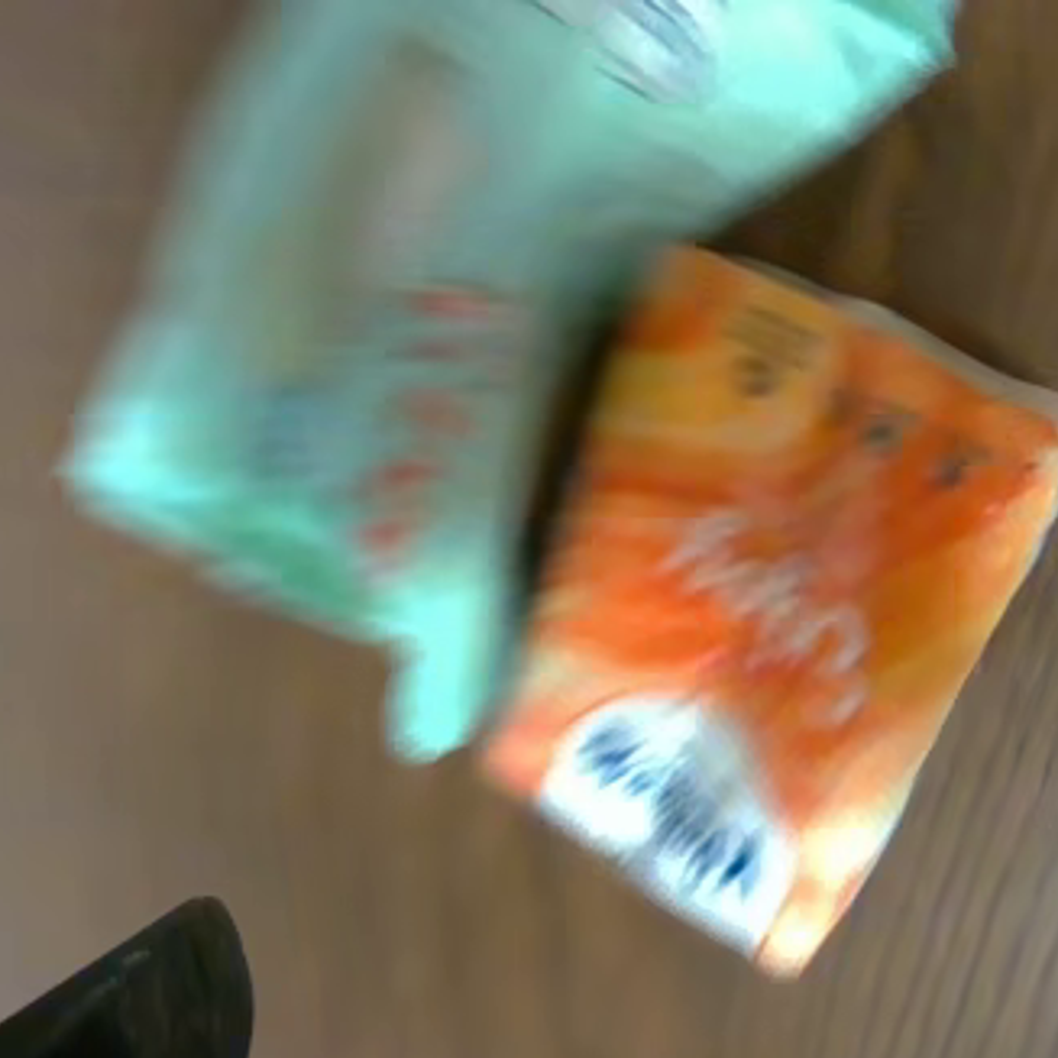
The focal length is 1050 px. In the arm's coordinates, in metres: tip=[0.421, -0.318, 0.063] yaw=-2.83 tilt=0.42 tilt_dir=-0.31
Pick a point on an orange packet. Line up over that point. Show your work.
Orange packet: at (774, 632)
Going straight down, the gripper lands at: (787, 814)
Offset right in the picture: about -0.002 m
Offset up in the picture: about 0.023 m
Picture right, in the arm's axes = (cos(yaw), sin(yaw)) = (cos(-2.83), sin(-2.83)) = (-0.952, -0.307)
Picture up, in the arm's axes = (-sin(yaw), cos(yaw)) = (0.307, -0.952)
Move = offset right * picture right + offset up * picture up = -0.002 * (-0.952, -0.307) + 0.023 * (0.307, -0.952) = (0.009, -0.021) m
Goal = tip + move = (0.421, -0.318) + (0.009, -0.021) = (0.430, -0.339) m
Distance to move = sqrt(0.009^2 + (-0.021)^2) = 0.023 m
Lined up to begin with (within 0.02 m)? 0.023 >= 0.02, so no
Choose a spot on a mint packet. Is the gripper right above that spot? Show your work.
Mint packet: at (438, 357)
Going straight down, the gripper lands at: (787, 814)
Offset right in the picture: about -0.044 m
Offset up in the picture: about 0.055 m
Picture right, in the arm's axes = (cos(yaw), sin(yaw)) = (cos(-2.83), sin(-2.83)) = (-0.952, -0.307)
Picture up, in the arm's axes = (-sin(yaw), cos(yaw)) = (0.307, -0.952)
Move = offset right * picture right + offset up * picture up = -0.044 * (-0.952, -0.307) + 0.055 * (0.307, -0.952) = (0.059, -0.039) m
Goal = tip + move = (0.421, -0.318) + (0.059, -0.039) = (0.480, -0.357) m
Distance to move = sqrt(0.059^2 + (-0.039)^2) = 0.071 m
Lined up (within 0.02 m)? 0.071 >= 0.02, so no
